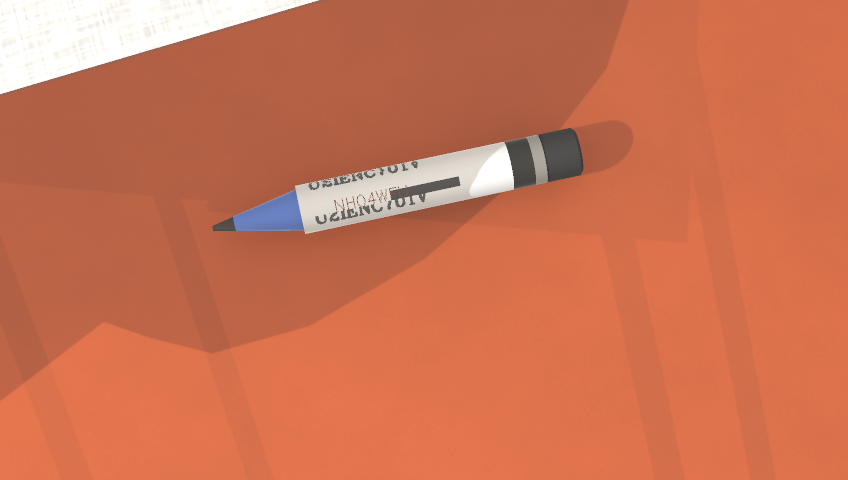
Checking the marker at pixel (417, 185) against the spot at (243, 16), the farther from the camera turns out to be the spot at (243, 16).
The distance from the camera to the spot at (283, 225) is fifty-six centimetres.
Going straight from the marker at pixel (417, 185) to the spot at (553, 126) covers six centimetres.
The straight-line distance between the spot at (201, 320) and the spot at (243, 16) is seventy-nine centimetres.
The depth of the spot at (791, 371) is fifty-six centimetres.
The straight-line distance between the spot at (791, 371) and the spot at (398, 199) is fifteen centimetres.
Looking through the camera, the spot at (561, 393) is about fifty-six centimetres away.
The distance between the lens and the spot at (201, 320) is fifty-six centimetres.
